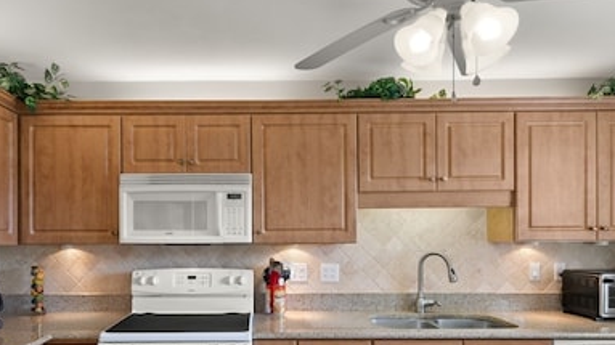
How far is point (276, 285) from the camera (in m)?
3.160
